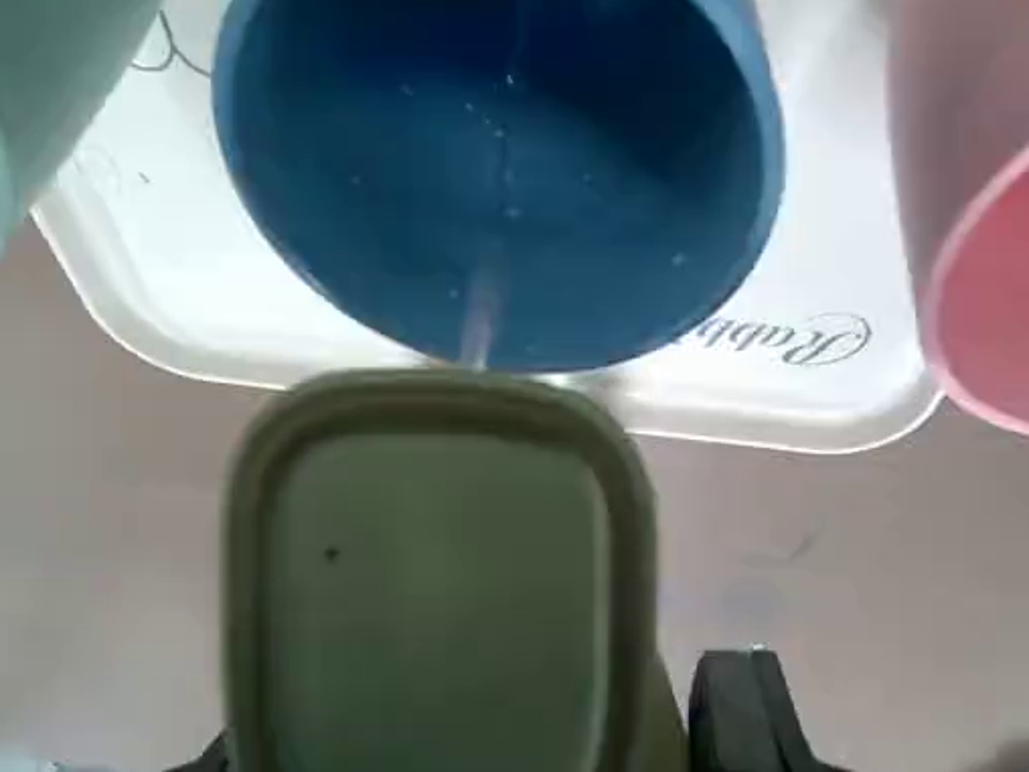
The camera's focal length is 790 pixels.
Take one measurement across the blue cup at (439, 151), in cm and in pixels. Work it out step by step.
Real span ≈ 7.5 cm
Opposite edges: (221, 151), (782, 151)
Apparent span = 782 − 221 = 561 px
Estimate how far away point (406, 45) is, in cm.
15.8
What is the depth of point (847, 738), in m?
0.619
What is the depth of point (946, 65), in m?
0.125
